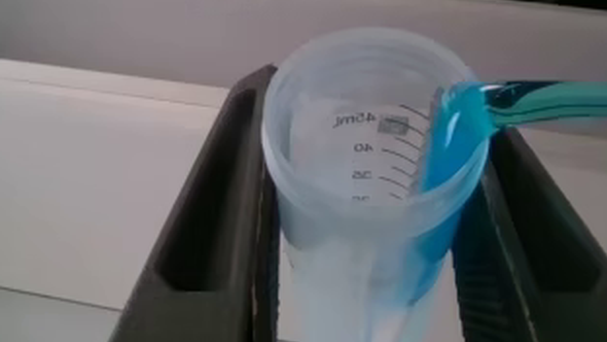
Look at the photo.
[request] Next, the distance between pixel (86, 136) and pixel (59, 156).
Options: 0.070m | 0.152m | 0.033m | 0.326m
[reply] 0.070m
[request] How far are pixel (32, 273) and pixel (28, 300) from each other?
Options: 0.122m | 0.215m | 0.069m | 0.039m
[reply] 0.069m
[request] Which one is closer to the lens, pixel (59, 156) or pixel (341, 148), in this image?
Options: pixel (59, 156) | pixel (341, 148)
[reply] pixel (341, 148)
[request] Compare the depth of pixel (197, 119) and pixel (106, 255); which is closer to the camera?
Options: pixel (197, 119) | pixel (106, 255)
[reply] pixel (197, 119)
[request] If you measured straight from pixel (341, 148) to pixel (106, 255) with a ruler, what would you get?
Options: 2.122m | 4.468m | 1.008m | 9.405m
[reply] 1.008m
